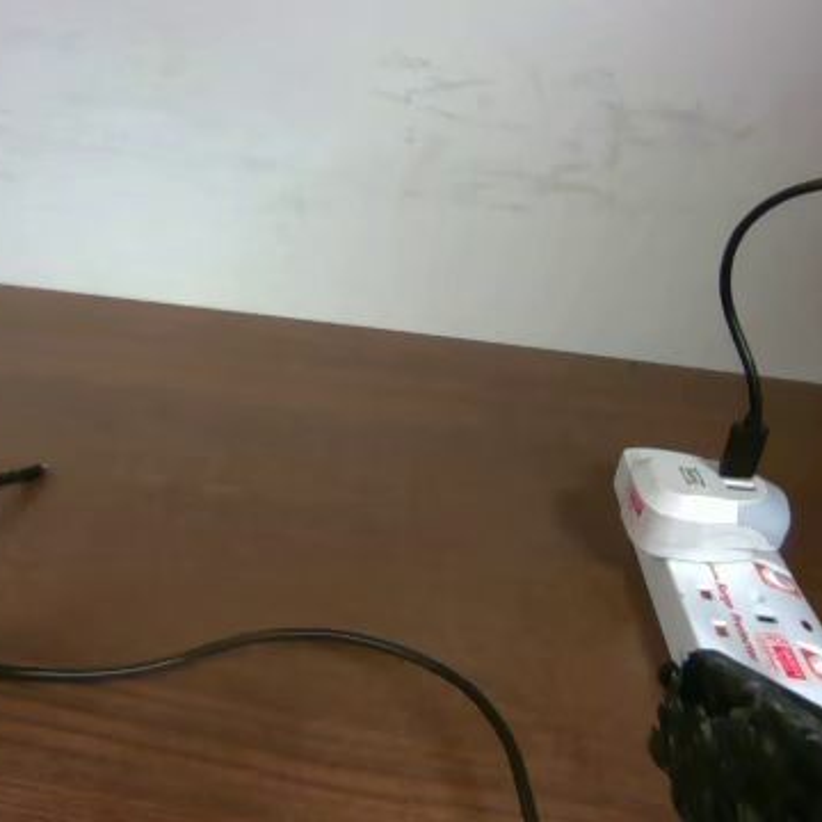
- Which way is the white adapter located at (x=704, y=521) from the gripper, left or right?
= right
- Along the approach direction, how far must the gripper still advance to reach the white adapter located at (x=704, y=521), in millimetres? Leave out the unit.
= 215
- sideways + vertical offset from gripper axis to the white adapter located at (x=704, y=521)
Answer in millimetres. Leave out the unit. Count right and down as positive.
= (172, 116)
